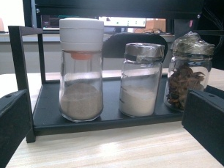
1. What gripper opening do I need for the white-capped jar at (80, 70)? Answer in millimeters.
65 millimeters
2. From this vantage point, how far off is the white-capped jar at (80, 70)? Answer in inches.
9.2 inches
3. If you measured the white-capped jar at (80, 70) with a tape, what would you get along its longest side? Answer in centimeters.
15.5 centimeters
